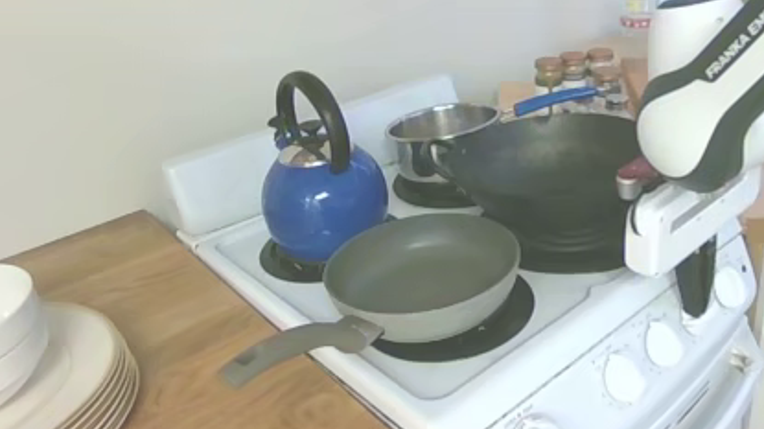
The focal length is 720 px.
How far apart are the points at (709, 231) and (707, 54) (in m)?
0.276
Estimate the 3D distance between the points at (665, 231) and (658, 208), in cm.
2.7
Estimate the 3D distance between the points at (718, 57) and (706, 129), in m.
0.055
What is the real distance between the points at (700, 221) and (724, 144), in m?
0.213
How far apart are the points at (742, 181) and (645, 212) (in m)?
0.154
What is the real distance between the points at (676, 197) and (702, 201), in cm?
5.2
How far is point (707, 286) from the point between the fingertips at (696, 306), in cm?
3.1
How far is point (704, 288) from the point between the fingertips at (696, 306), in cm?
3.3
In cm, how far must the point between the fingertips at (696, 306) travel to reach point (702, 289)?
3.3
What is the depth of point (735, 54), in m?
0.501
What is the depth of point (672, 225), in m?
0.695
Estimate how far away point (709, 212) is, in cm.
73.0
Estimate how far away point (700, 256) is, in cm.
75.1
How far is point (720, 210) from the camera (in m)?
0.743
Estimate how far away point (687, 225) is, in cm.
70.7
